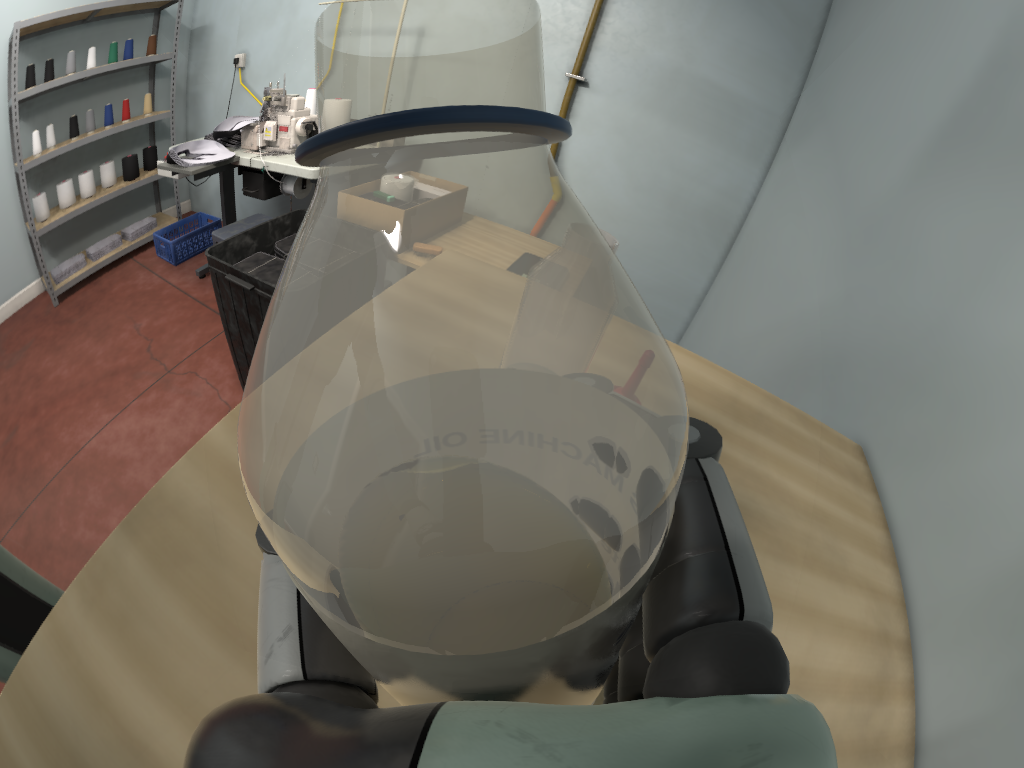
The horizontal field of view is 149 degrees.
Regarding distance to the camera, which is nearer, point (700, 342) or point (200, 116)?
point (700, 342)

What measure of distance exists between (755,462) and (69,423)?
6.704ft

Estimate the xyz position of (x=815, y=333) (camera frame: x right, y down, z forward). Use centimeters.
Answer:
(57.5, -9.6, 59.1)

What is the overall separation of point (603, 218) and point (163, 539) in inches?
62.78

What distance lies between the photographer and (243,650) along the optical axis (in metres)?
0.119

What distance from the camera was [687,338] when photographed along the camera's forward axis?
1522mm

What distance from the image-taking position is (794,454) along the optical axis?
0.322 metres

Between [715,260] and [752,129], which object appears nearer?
[752,129]

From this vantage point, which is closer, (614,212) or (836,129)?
(836,129)

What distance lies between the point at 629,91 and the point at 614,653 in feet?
5.179

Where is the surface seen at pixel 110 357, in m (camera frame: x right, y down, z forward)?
(-1.815, -0.120, 1.120)

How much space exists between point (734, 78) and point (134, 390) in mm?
2550

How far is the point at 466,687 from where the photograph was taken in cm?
4.1

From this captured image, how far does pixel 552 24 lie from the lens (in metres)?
1.028

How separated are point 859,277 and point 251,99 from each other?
110.93 inches

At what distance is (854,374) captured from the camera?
1.450 feet

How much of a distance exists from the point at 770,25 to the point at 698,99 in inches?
17.49

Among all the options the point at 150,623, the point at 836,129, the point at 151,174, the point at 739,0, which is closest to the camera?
the point at 150,623

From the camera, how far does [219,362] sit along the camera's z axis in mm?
1312

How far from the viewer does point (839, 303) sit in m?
0.529

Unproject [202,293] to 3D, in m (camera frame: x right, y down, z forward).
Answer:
(-1.613, -0.472, 1.579)

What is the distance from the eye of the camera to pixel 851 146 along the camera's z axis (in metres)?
0.537

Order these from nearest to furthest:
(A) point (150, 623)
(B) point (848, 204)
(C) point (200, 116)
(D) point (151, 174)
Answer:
(A) point (150, 623), (B) point (848, 204), (D) point (151, 174), (C) point (200, 116)
